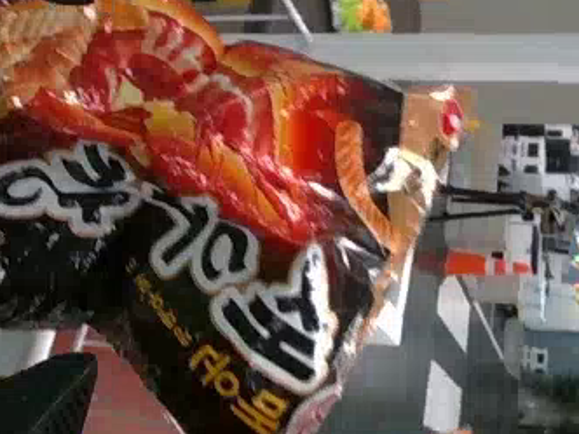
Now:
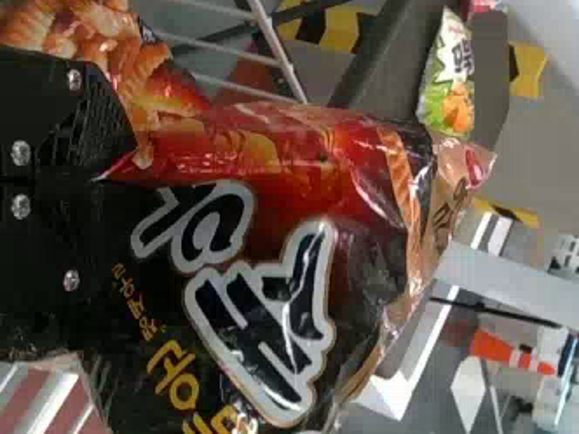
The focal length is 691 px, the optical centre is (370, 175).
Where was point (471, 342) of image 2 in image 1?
[445, 263]
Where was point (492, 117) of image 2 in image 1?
[407, 19]
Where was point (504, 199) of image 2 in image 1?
hidden
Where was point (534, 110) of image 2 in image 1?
[445, 8]
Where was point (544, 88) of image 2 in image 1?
out of view
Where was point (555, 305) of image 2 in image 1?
[525, 61]
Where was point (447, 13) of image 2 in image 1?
out of view
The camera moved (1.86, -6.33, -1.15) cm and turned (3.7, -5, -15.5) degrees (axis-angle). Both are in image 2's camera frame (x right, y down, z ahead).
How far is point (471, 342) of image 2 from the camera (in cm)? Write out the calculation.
In image 1: (445, 263)
Lens distortion: small
Without the rotation = (445, 263) rotated by (-3.7, 5, 15.5) degrees = (474, 335)
Disparity in y = 335 - 342 = -7 px, too small to triangulate
Depth by eye ≈ 596.0 cm
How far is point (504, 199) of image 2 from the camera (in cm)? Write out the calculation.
In image 1: hidden, so can't triangulate
Depth by eye ≈ 227.4 cm
